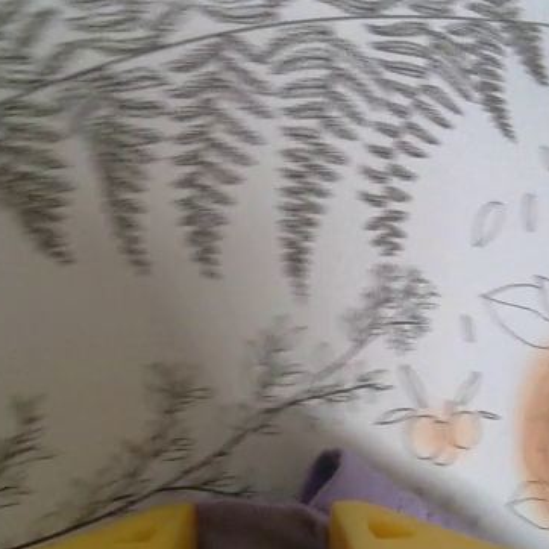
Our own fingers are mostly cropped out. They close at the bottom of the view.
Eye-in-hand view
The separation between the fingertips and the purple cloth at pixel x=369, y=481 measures 0.03 meters.
